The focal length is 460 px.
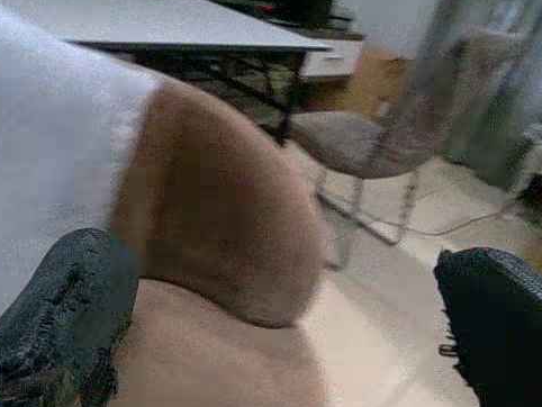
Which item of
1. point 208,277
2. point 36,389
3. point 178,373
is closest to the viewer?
point 36,389

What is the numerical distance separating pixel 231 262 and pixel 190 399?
237mm

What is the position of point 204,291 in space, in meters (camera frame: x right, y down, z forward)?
(-0.119, 0.156, 0.800)

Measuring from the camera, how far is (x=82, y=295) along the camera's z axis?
7.1cm

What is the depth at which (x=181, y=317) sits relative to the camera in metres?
0.738

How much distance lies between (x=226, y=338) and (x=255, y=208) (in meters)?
0.213

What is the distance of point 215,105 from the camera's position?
78.5 centimetres

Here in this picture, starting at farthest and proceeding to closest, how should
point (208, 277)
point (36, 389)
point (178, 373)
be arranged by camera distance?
1. point (208, 277)
2. point (178, 373)
3. point (36, 389)

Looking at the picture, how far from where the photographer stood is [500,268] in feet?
0.275

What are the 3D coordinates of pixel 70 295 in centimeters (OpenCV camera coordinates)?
(-3.1, 1.4, 6.9)

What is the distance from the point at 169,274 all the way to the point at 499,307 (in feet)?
2.531

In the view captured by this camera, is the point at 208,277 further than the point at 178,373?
Yes

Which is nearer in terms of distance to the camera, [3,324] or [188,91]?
[3,324]

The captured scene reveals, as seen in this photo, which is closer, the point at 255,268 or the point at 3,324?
the point at 3,324

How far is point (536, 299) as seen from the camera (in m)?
0.076

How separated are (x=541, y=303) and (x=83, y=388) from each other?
0.240 ft

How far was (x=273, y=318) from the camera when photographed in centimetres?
77.9

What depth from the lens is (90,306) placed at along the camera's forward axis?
0.235 feet

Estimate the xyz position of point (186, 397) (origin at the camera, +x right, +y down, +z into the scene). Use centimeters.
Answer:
(-11.3, 25.8, 59.9)

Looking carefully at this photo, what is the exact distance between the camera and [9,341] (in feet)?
0.193

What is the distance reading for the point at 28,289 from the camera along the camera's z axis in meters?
0.070

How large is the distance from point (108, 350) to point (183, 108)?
74.7 cm

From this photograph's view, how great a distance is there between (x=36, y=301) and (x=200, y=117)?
28.98 inches
